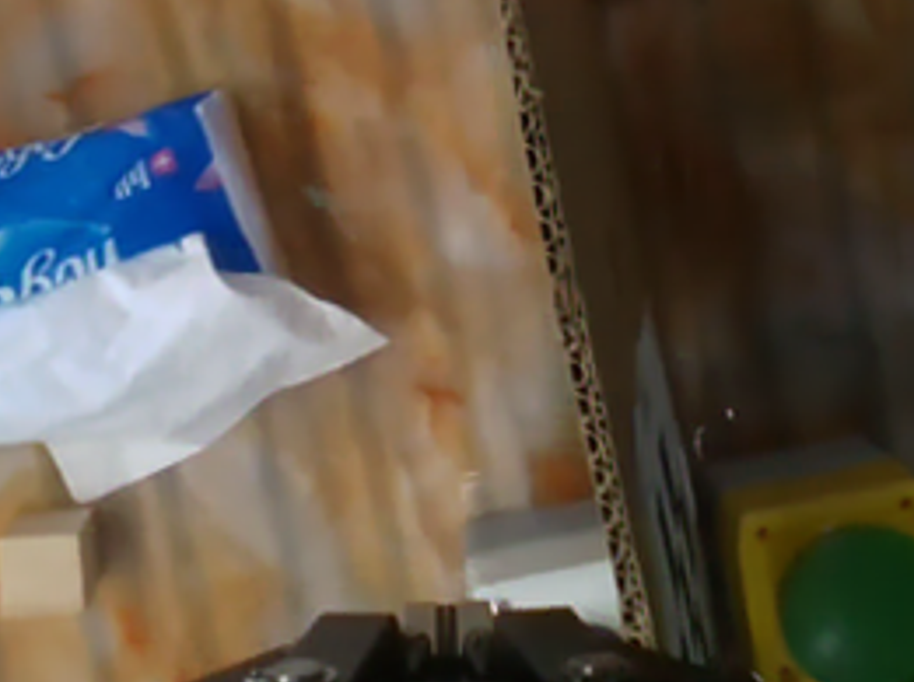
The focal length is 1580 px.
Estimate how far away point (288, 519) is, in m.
0.62
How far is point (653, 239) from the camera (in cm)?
61.4
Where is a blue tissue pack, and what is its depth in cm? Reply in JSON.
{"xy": [57, 208], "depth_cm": 55.3}
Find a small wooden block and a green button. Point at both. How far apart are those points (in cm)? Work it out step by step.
Small wooden block: pixel (40, 564), depth: about 58.0 cm
Green button: pixel (866, 599), depth: about 54.7 cm
Offset across the image: about 29.4 cm
Depth offset = 58.0 - 54.7 = 3.3 cm
Distance = sqrt(offset across the image^2 + depth offset^2) = sqrt(29.4^2 + 3.3^2) = 29.6 cm
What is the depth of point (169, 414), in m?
0.58
